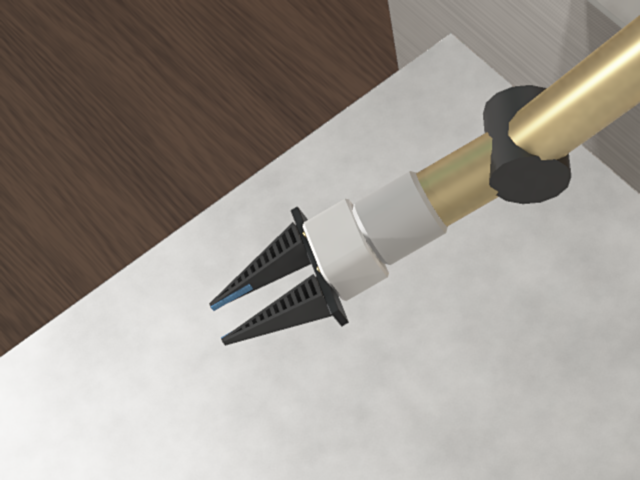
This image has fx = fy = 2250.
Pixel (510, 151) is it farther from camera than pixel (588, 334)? no
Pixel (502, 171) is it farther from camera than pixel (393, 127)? no
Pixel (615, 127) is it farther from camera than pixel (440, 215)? yes
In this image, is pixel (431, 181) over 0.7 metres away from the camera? yes
